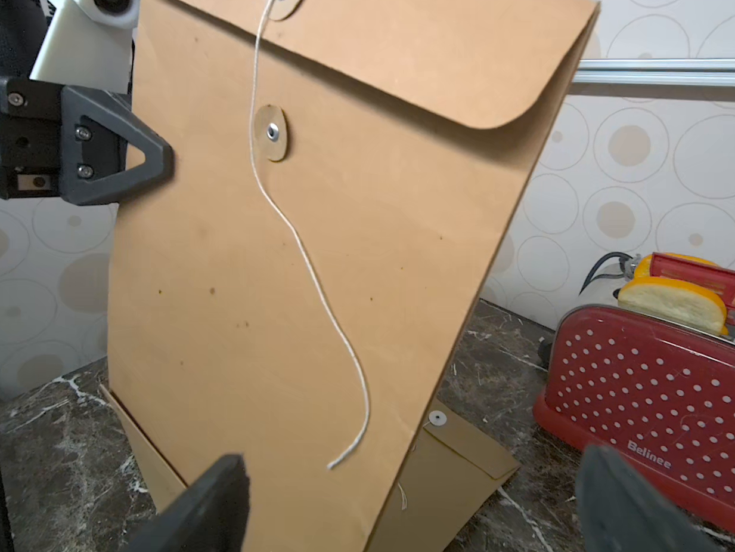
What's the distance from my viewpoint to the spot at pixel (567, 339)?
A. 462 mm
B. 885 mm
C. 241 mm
A.
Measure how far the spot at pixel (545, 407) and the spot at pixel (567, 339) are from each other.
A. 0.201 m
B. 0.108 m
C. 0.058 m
B.
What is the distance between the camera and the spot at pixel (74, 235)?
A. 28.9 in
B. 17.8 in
A.
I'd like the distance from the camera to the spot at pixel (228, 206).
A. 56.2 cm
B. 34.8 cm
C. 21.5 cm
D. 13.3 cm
C.
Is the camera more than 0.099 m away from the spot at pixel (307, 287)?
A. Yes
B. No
A.
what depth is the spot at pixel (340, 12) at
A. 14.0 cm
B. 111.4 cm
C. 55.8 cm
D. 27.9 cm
A.
